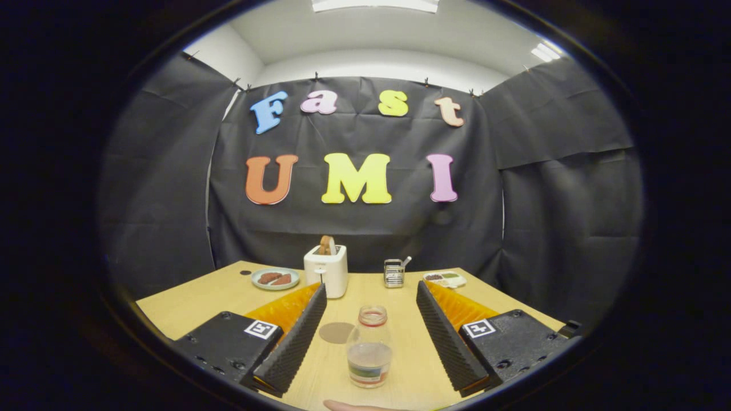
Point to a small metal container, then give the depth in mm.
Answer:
(393, 273), 654 mm

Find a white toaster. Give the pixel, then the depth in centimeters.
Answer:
[326,270], 53.0 centimeters

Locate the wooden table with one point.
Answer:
(194, 299)

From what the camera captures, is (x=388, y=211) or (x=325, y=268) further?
(x=388, y=211)

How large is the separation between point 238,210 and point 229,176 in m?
0.261

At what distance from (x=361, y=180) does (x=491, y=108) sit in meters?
1.107

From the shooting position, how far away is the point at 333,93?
95.4 cm

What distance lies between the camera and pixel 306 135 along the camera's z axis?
0.923m

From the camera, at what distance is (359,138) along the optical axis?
939 millimetres

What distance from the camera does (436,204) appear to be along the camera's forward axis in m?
0.916

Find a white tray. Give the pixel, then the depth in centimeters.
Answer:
(445, 279), 65.6 centimeters

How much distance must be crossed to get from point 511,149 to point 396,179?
0.761 m

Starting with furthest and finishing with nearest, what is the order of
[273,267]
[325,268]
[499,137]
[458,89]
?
[458,89] → [499,137] → [273,267] → [325,268]

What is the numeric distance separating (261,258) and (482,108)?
5.929ft

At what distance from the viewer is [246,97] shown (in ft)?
2.979

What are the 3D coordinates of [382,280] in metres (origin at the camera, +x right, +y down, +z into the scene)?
(0.042, 0.305, 0.686)

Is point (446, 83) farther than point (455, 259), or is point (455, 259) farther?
point (446, 83)

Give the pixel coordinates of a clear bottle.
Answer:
[370,348]

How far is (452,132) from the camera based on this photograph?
96.8 cm

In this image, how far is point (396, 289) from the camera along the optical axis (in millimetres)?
601

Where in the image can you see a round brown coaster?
[337,331]

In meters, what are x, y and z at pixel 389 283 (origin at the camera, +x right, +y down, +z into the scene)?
(0.066, 0.298, 0.634)

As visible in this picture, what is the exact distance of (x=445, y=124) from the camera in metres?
0.968
